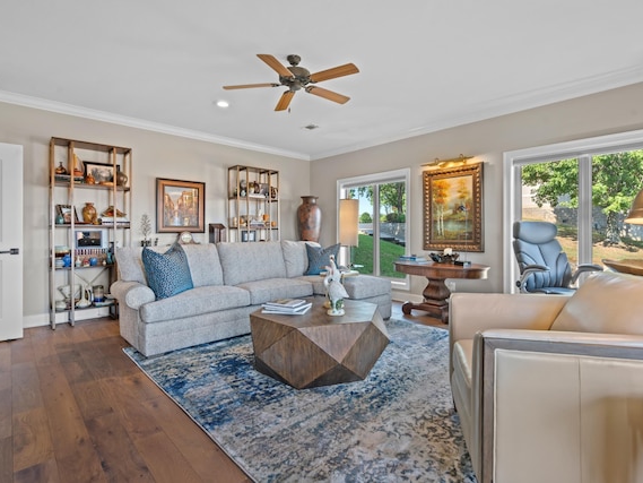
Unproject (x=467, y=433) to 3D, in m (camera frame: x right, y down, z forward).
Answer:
(0.61, 0.80, 1.42)

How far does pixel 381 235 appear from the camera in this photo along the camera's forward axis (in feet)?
19.1

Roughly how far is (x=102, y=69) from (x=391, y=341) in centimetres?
369

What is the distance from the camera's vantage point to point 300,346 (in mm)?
2282

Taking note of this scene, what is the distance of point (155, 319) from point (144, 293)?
0.26m

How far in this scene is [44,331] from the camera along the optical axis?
12.7 feet

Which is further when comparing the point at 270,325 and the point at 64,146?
the point at 64,146

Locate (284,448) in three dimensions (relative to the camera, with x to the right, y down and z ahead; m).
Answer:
(-0.18, 1.00, 1.68)

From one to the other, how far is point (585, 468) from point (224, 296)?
9.70 ft

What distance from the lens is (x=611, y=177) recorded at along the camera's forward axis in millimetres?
3433

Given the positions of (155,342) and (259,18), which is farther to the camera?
(155,342)

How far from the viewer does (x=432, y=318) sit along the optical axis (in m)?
4.18

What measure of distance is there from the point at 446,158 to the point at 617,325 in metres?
3.81

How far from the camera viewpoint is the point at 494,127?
13.7ft

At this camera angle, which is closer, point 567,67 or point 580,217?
point 567,67

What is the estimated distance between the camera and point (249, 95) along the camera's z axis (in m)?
3.83

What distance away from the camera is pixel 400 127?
493 centimetres

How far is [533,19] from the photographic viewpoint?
2.40 metres

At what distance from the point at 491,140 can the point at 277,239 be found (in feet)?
12.4

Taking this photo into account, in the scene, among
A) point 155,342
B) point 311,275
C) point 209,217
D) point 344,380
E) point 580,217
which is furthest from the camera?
point 209,217

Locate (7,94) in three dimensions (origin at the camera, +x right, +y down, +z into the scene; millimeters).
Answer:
(-3344, -1566, 3842)

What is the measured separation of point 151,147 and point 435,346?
14.6 feet

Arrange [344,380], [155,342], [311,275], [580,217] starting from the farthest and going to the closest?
[311,275] → [580,217] → [155,342] → [344,380]
